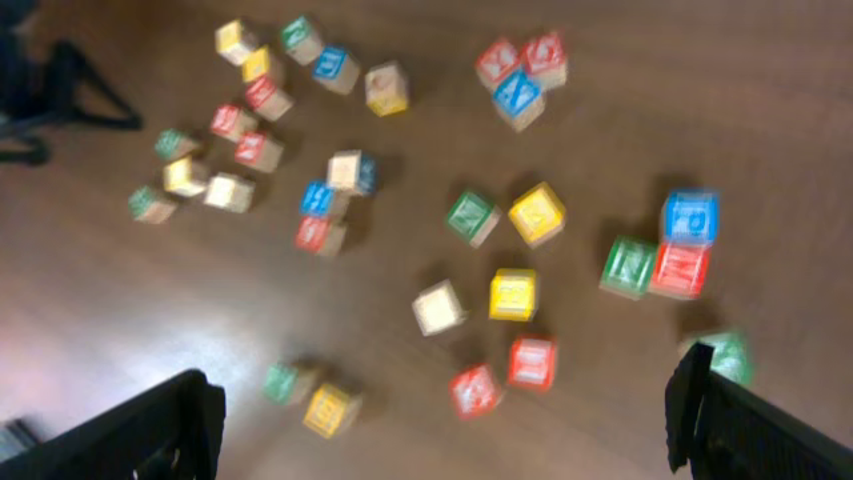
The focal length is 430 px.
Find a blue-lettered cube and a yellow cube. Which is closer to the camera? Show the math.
Blue-lettered cube: pixel (691, 208), depth ~ 30.3 cm
Yellow cube: pixel (537, 212), depth ~ 34.0 cm
Compare the depths: 30.3 < 34.0
Answer: blue-lettered cube
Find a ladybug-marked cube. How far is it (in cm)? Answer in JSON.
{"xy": [629, 267], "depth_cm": 31.1}
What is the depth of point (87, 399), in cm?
51.7
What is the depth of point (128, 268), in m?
0.53
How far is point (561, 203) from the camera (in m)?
0.36
